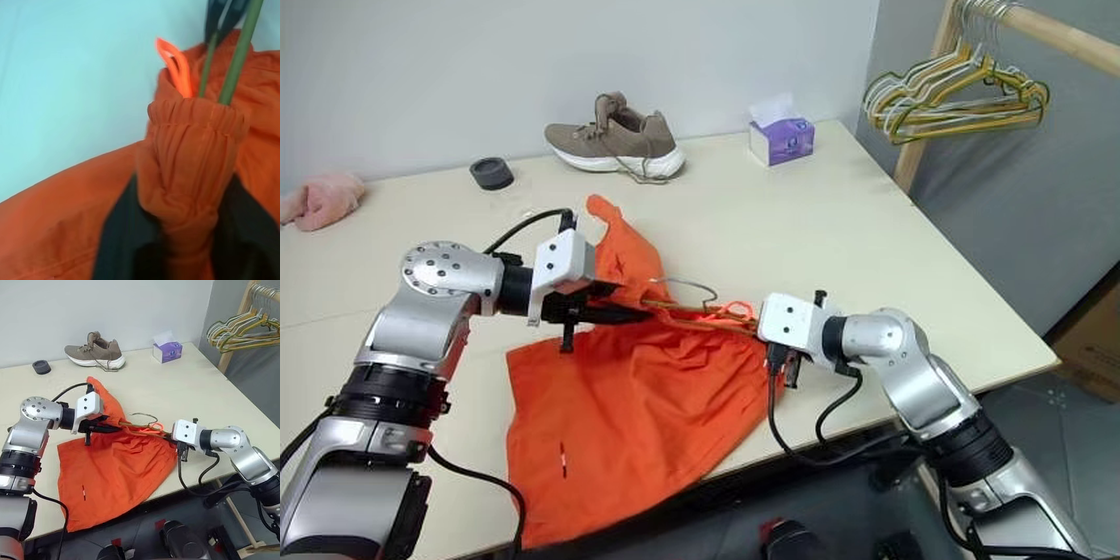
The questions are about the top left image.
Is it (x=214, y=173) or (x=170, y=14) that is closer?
(x=214, y=173)

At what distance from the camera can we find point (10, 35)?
16.82 inches

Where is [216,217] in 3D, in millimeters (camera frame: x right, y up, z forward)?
(19, -19, 61)

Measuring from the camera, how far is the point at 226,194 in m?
0.063

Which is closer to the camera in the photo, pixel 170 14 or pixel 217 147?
pixel 217 147

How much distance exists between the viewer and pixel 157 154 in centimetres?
6.7

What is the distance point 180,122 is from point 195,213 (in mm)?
23

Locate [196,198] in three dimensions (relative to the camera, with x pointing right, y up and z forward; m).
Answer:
(0.014, -0.014, 0.061)

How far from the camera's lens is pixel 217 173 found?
0.062 meters

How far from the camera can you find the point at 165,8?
0.322m

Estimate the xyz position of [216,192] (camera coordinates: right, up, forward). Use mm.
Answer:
(19, -13, 62)

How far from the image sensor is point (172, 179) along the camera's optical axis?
0.207ft

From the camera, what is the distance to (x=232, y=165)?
63 mm

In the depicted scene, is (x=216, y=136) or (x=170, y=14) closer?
(x=216, y=136)

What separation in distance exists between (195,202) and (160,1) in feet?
1.108

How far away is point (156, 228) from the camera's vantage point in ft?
0.185

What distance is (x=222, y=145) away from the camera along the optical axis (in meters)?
0.063

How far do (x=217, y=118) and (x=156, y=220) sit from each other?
0.029 m
